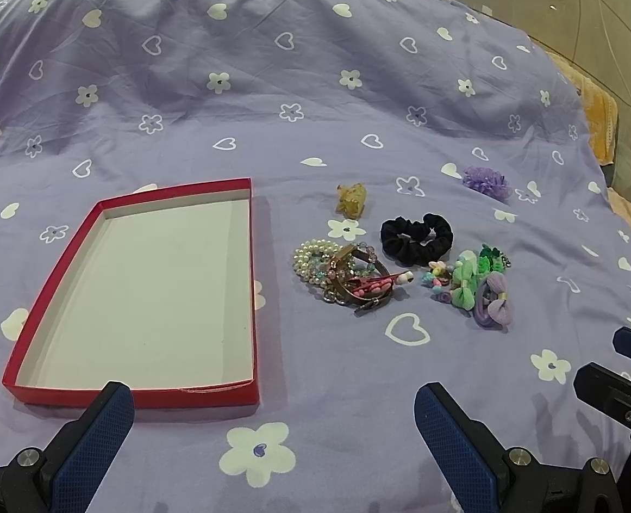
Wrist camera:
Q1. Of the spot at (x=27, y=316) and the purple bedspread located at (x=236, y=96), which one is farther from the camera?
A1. purple bedspread located at (x=236, y=96)

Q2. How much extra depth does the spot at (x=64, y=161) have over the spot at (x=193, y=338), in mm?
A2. 191

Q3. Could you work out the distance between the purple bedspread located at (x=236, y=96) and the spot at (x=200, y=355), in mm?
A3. 474

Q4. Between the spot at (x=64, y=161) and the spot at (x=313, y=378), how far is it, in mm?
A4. 536

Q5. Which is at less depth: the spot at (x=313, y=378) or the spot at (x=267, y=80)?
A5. spot at (x=313, y=378)

